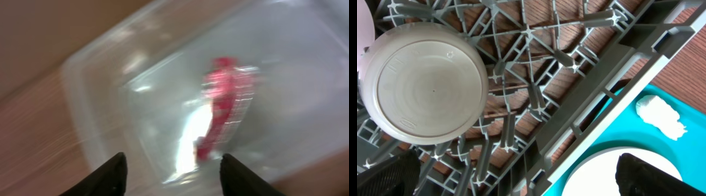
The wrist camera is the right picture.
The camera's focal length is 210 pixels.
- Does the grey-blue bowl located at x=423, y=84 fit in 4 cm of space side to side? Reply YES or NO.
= NO
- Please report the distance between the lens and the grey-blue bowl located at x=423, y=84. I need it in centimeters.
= 17.0
